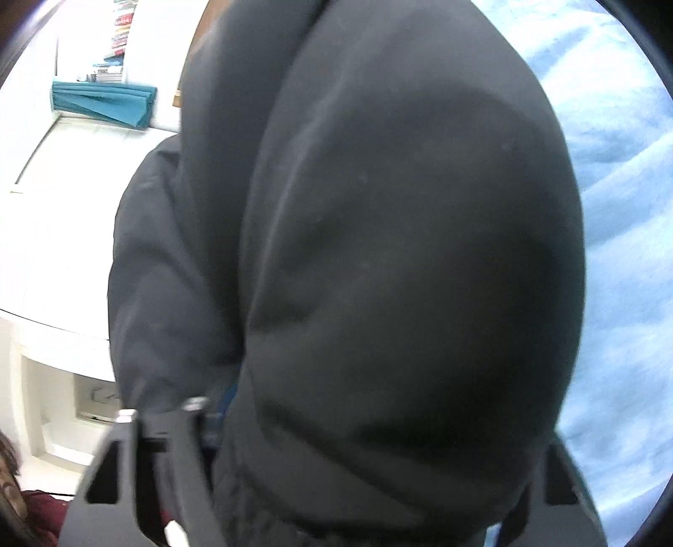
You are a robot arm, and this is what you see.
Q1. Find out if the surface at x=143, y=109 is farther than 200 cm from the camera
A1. no

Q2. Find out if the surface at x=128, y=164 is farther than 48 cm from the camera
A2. yes

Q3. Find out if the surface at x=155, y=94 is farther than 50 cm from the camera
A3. yes

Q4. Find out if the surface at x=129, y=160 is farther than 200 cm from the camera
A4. no

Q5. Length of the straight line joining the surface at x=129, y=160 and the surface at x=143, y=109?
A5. 35.6 cm

